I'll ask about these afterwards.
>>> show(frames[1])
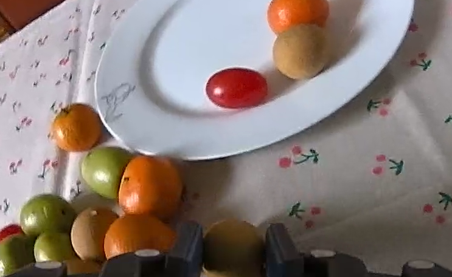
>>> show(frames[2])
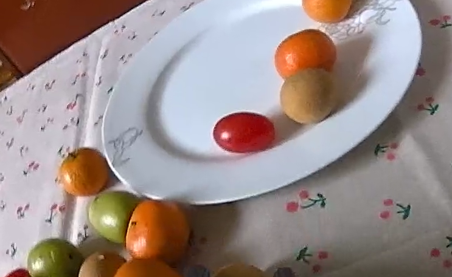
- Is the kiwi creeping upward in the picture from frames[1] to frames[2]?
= no
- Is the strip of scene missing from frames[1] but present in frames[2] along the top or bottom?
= top
